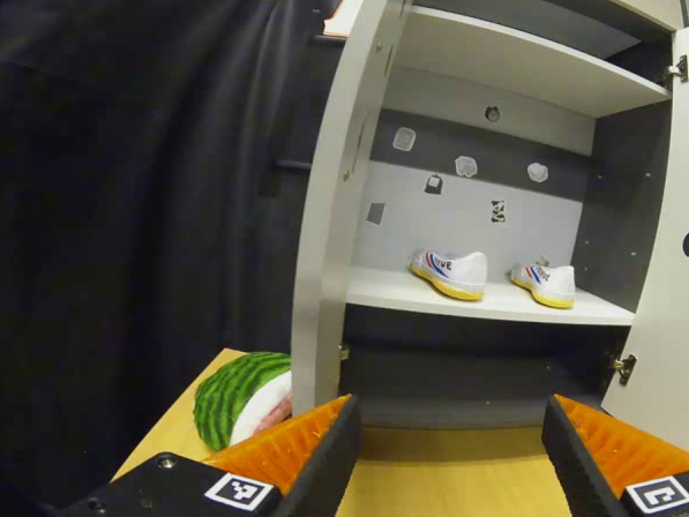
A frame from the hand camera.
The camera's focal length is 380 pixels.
Give a pixel on the table, and its distance along the optical axis in cm.
Answer:
[434, 515], 37.6 cm
How far are the spot at [537, 54] and the spot at [387, 102] from each other? In cm, please. Leave out the unit.
Answer:
30.4
How far from the camera would you say the spot at [247, 224] is? In cm, please. Leave out the unit.
Answer:
100.1
